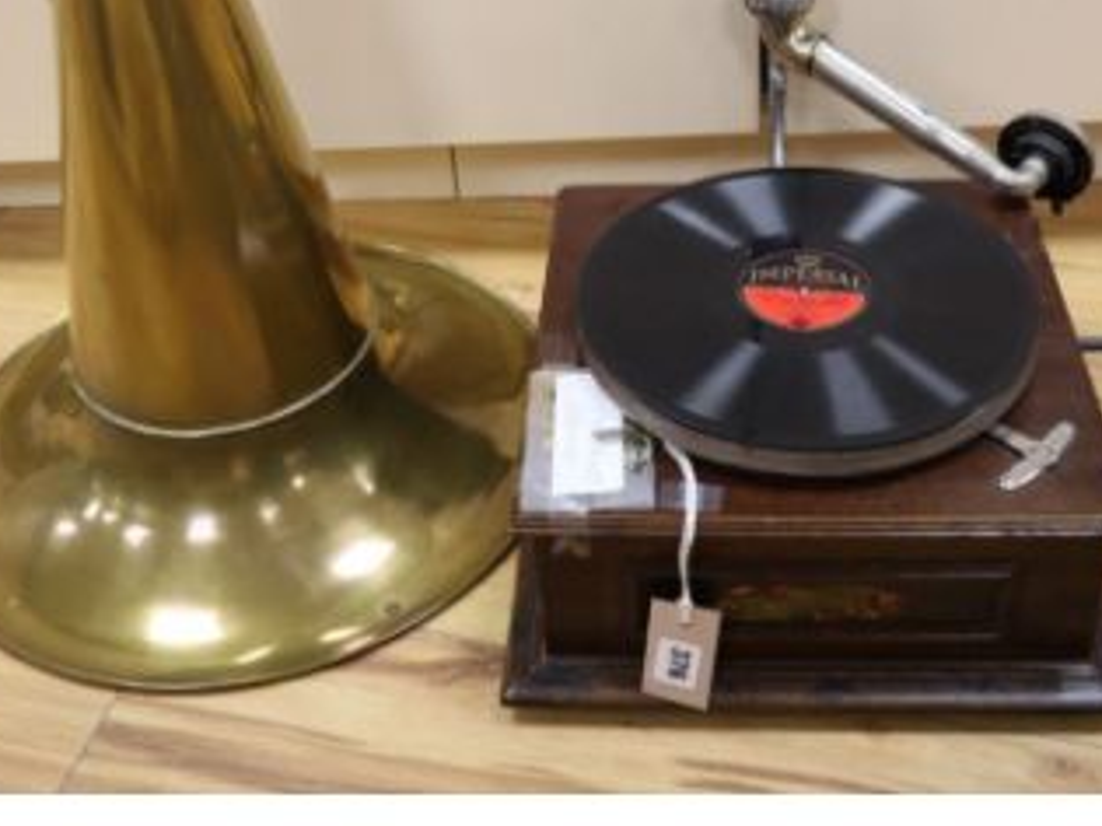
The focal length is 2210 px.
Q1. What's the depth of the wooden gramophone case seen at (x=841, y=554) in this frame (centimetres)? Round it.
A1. Estimated at 112 centimetres.

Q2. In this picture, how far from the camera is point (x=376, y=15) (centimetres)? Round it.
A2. Roughly 148 centimetres from the viewpoint.

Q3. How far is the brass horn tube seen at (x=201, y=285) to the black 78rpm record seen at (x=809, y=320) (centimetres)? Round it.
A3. Around 33 centimetres, point to point.

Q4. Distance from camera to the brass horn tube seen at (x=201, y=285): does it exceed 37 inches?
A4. yes

